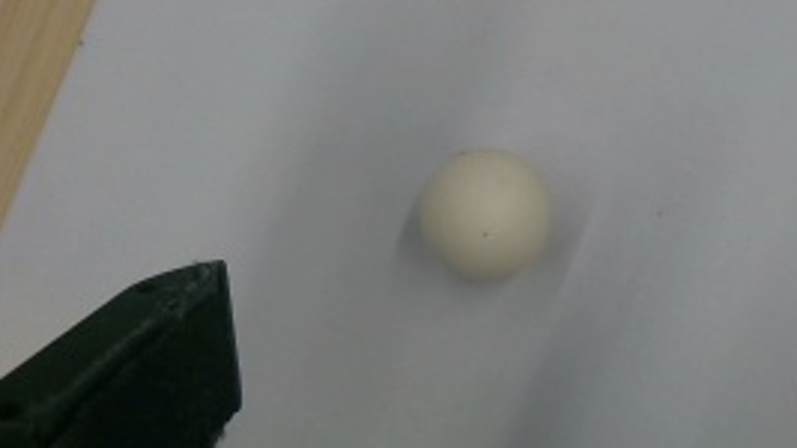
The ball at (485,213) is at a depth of 19 centimetres.
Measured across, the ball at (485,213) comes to 4 centimetres.
